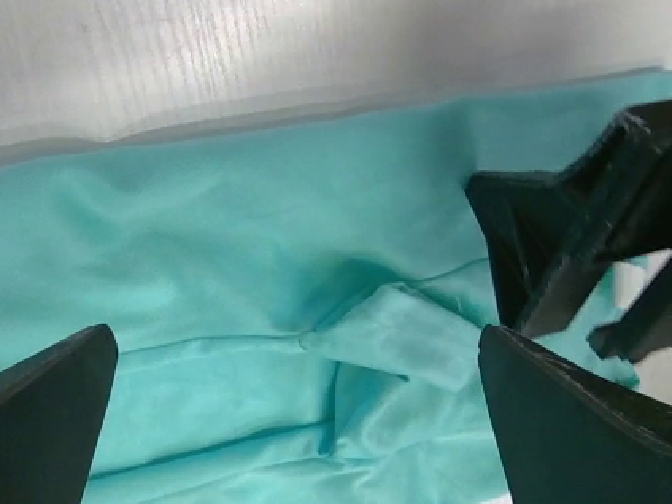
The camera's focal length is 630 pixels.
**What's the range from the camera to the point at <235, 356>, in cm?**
around 26.9 centimeters

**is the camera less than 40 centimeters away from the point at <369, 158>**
yes

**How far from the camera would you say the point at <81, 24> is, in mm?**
around 197 millimeters

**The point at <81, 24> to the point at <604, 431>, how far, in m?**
around 0.187 meters

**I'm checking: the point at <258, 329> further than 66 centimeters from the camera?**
no

